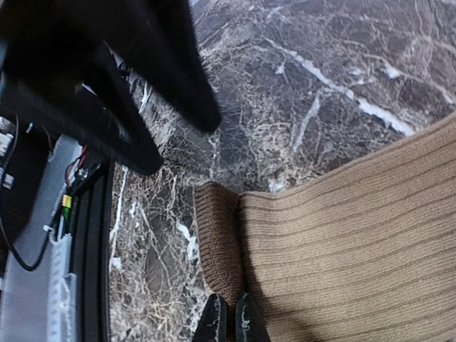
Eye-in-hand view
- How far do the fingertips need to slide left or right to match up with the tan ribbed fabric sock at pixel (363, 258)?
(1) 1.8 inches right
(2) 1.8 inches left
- (1) 1.8 inches right
